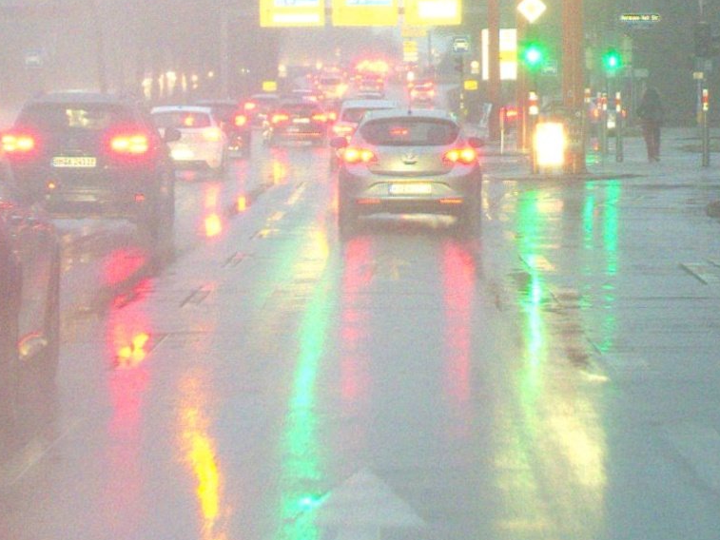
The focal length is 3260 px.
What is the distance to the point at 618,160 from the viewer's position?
214 feet

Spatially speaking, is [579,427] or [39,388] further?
[579,427]

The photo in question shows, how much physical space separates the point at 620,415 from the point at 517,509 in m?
2.77

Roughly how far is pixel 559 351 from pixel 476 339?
1684 mm

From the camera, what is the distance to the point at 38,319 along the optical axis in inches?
544

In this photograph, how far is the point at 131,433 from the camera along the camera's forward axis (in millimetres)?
13893

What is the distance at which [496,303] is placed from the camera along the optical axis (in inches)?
2575

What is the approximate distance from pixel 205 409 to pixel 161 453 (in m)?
0.35

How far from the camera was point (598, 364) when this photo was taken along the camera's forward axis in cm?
6536

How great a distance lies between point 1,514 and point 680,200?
171 ft

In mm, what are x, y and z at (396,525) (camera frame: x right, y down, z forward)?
(731, 5061, 65396)

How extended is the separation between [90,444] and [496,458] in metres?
51.9

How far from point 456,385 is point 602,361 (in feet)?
9.78

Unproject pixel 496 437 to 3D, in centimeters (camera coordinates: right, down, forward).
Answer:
(274, 334, 6555)

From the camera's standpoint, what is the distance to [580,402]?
6537cm

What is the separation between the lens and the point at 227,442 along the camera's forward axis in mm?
13928

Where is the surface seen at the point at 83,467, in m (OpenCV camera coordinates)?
(-1.17, 0.83, 13.84)

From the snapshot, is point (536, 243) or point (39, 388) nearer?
point (39, 388)

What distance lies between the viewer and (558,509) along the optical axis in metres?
65.4

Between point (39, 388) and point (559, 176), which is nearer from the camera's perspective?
point (39, 388)

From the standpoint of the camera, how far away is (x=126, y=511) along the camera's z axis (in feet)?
44.9
